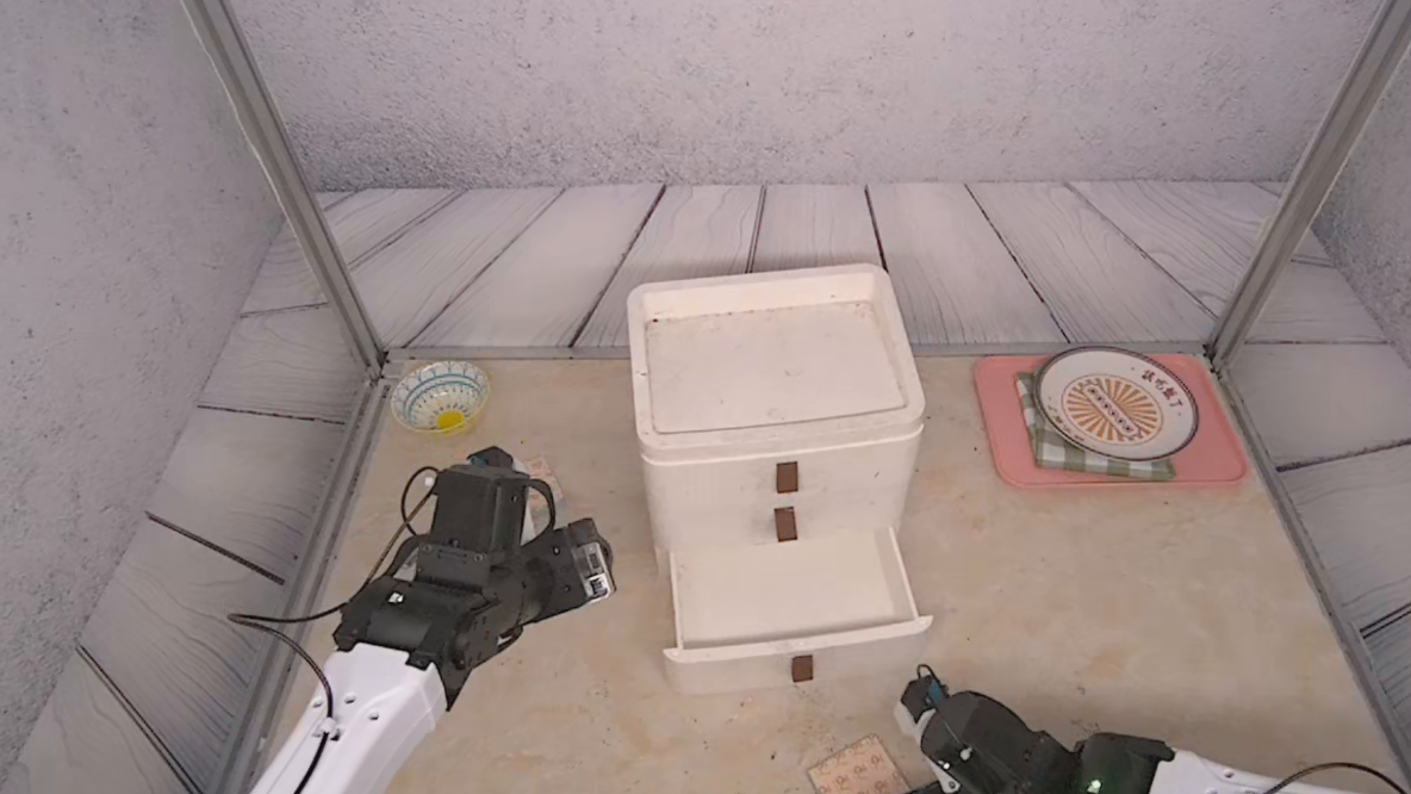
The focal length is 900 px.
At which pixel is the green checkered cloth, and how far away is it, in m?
(1050, 447), 1.105 m
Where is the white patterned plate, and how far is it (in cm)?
(1110, 402), 116.0 cm
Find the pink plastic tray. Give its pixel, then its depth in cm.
(1005, 438), 113.2 cm
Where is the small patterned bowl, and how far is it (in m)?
(441, 397), 1.172 m
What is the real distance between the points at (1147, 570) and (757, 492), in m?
0.476
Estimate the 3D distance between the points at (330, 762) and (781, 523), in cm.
51.0
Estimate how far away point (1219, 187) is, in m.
1.087
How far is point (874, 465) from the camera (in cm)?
85.2
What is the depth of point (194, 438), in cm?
88.4
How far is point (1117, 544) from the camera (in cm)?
103.9
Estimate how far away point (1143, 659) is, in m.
0.947
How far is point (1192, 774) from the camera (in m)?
0.571
